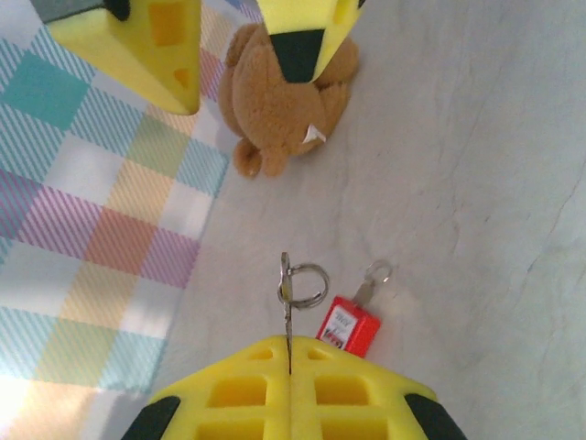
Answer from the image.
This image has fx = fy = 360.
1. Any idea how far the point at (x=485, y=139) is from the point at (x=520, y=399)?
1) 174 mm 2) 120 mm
1
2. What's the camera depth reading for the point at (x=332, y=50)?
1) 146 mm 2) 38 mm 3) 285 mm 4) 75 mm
1
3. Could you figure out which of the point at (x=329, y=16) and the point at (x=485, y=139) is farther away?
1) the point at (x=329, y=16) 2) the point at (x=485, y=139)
2
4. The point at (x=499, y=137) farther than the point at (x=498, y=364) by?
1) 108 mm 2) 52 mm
2
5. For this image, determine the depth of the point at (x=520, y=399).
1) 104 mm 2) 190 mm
2
